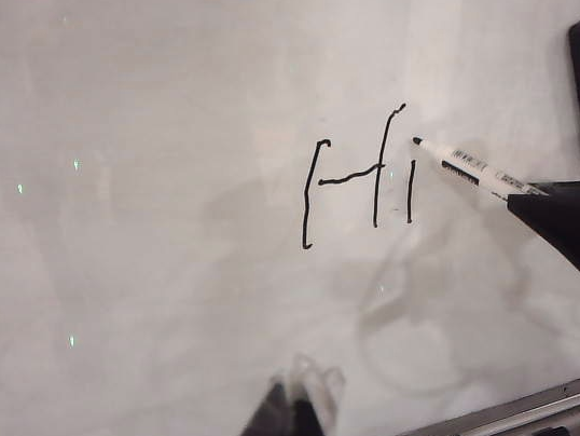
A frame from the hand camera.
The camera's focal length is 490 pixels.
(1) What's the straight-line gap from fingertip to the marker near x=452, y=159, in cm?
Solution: around 26 centimeters
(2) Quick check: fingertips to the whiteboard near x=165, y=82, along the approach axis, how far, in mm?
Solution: around 202 millimeters
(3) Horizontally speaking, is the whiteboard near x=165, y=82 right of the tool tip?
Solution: no
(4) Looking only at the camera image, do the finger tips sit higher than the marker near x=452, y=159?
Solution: no
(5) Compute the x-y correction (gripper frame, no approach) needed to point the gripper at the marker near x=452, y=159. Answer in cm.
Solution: right 9 centimeters; down 5 centimeters
